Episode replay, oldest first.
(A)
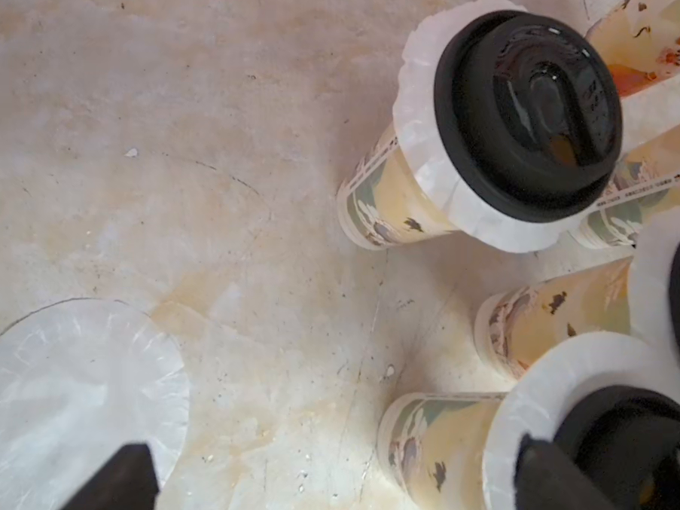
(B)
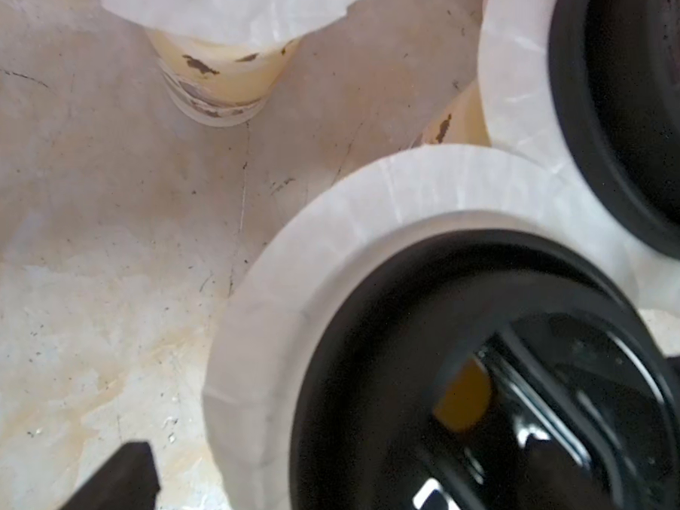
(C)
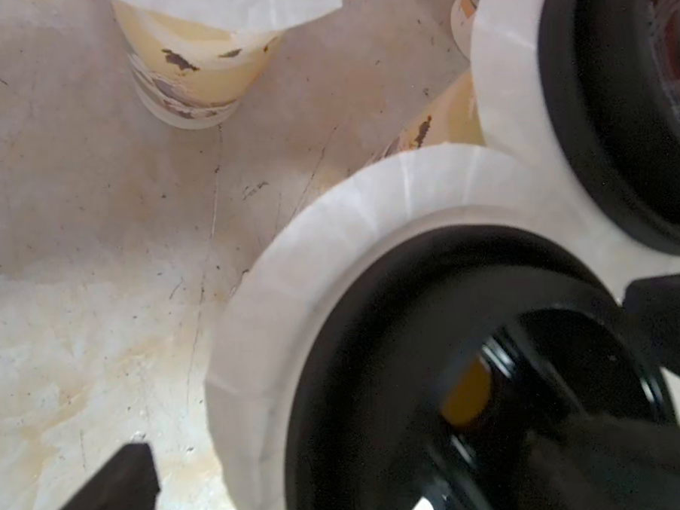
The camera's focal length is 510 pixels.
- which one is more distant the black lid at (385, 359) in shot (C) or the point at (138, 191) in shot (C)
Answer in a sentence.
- As for the black lid at (385, 359) in shot (C) and the point at (138, 191) in shot (C), the farther away is the point at (138, 191) in shot (C).
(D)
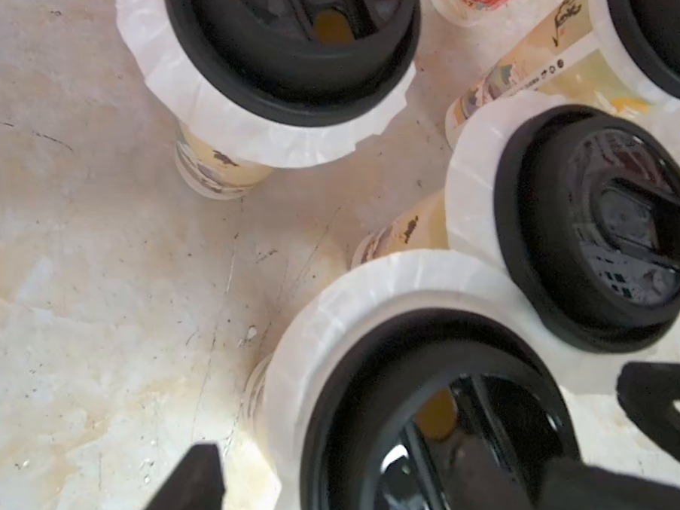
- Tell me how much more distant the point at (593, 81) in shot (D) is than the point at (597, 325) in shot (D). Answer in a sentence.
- The extra depth of the point at (593, 81) in shot (D) over the point at (597, 325) in shot (D) is 8.0cm.
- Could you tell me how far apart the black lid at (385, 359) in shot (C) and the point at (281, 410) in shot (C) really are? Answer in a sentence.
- Measured in 3D, the distance from the black lid at (385, 359) in shot (C) to the point at (281, 410) in shot (C) is 2.1cm.
